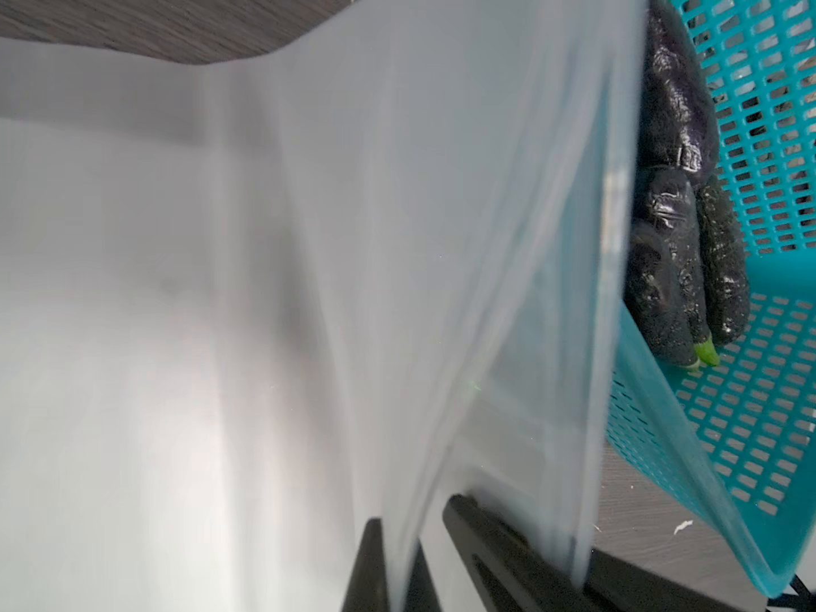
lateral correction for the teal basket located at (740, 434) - Right.
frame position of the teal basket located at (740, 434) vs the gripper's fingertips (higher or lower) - Higher.
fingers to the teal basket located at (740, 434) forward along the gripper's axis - 152 millimeters.
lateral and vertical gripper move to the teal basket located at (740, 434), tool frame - Right by 262 millimeters / down by 104 millimeters.
